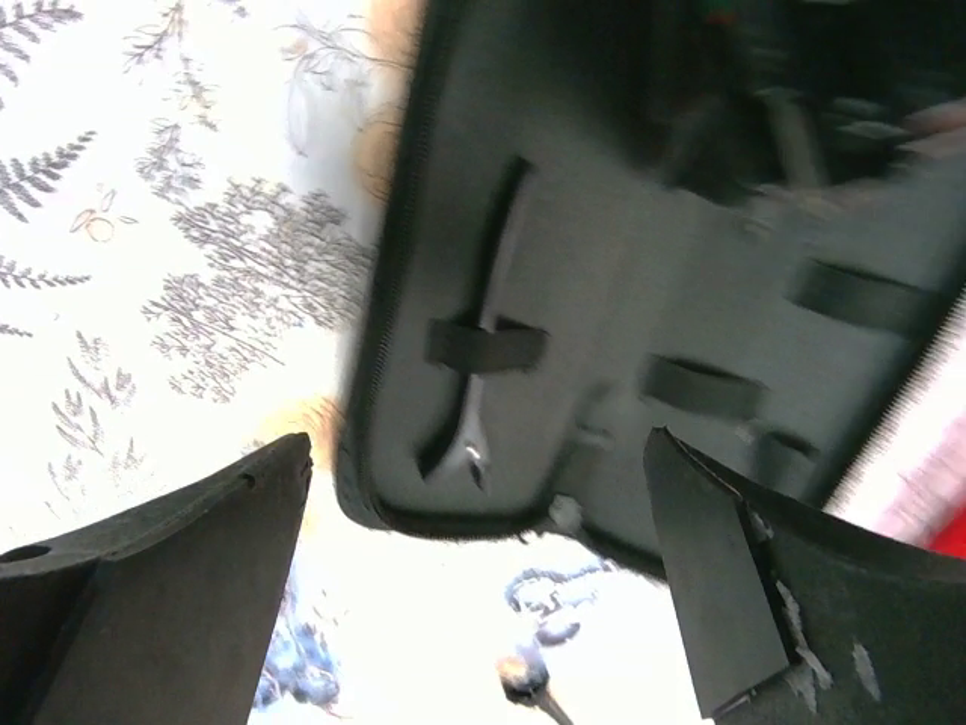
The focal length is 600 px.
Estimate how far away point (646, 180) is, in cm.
19.7
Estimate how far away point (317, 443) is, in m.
0.224
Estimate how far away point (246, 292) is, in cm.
19.1
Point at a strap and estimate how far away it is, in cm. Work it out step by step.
Pixel: (471, 351)
Endpoints: (428, 345), (542, 354)
Apparent span = √((542 - 428)² + (354 - 345)²) = 114 px
Real span ≈ 4.2 cm
Distance from the camera = focal length · real span / apparent span = 600 · 4.2 / 114 = 22.1 cm
